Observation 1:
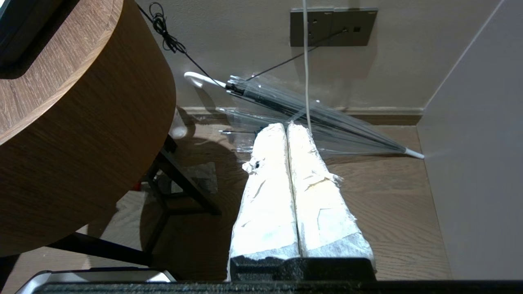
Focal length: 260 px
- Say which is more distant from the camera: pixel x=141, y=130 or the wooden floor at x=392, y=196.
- the wooden floor at x=392, y=196
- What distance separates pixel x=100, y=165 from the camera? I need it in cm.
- approx. 27.6 centimeters
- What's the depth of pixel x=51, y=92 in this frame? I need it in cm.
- approx. 22.9 centimeters
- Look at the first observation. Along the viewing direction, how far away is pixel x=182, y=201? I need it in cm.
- approx. 74.8 centimeters
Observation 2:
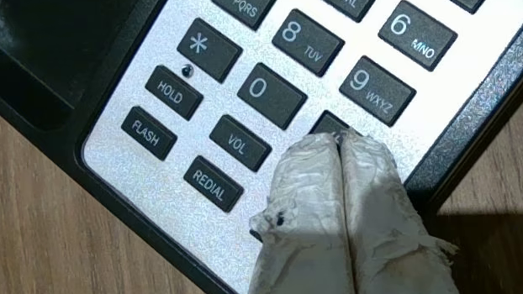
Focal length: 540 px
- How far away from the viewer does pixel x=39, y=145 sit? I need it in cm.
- approx. 14.7 centimeters
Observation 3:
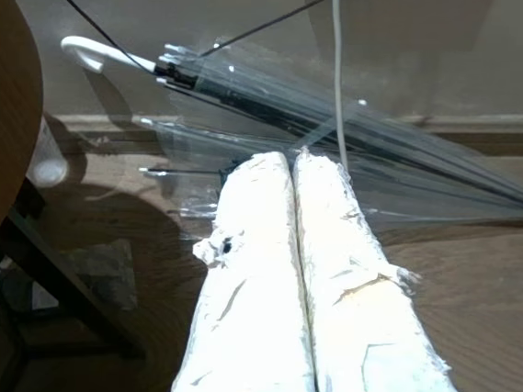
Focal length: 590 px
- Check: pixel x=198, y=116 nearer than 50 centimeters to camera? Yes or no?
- no
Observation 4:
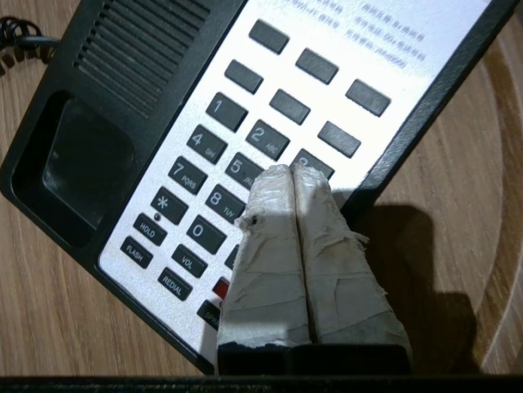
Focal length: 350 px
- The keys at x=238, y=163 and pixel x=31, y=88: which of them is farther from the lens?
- pixel x=31, y=88
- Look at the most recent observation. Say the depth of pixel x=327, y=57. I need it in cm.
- approx. 12.6 centimeters
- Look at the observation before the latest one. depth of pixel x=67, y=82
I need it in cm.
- approx. 76.9 centimeters
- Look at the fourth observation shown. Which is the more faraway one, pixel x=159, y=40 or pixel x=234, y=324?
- pixel x=159, y=40
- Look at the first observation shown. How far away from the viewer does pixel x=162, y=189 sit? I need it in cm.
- approx. 76.3 centimeters
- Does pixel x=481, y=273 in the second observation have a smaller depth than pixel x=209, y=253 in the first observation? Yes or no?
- yes
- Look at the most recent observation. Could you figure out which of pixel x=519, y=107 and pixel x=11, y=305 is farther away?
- pixel x=11, y=305
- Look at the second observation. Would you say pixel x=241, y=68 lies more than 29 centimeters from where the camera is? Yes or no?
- no
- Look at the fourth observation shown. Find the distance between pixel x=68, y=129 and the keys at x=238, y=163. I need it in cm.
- approx. 8.4 centimeters
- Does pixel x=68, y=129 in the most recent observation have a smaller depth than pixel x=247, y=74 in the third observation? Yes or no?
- yes
